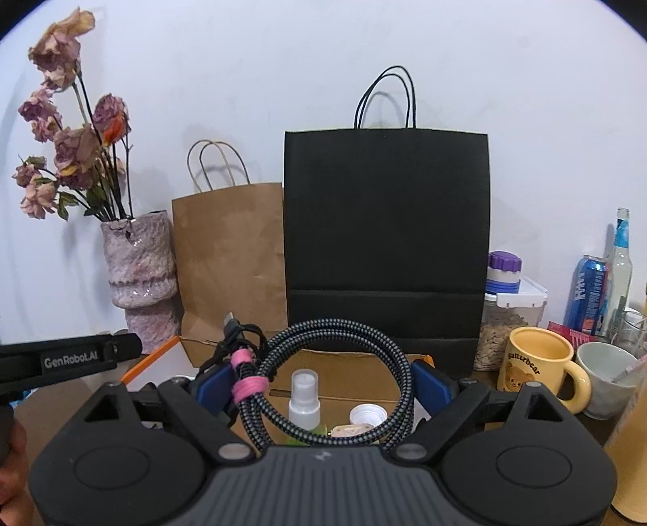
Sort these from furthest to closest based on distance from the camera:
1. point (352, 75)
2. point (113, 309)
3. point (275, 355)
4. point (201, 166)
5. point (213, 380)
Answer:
point (113, 309), point (201, 166), point (352, 75), point (275, 355), point (213, 380)

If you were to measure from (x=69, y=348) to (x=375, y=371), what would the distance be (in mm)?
302

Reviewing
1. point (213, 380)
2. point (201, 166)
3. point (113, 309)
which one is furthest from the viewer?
point (113, 309)

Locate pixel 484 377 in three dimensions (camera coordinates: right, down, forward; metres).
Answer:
(0.229, 0.122, 0.375)

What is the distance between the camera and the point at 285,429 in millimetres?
111

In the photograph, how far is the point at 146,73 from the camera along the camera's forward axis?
405mm

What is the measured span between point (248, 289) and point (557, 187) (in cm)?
54.0

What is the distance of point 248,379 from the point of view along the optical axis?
0.391 ft

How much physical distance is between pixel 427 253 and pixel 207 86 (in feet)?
1.51

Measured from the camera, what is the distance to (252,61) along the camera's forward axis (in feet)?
1.26

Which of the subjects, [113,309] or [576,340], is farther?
[113,309]

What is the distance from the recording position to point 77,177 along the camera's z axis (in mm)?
293

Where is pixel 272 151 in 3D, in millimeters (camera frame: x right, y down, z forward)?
(-82, -222, 435)

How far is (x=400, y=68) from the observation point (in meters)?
0.36

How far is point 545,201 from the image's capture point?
0.39 m

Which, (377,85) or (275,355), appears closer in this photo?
(275,355)

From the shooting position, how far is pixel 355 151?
322mm

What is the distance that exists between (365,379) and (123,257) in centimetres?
40.0

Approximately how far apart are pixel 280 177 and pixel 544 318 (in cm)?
53.4

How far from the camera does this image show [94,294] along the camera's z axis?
23.13 inches

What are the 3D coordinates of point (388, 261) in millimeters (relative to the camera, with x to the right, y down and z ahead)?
(76, -36, 350)
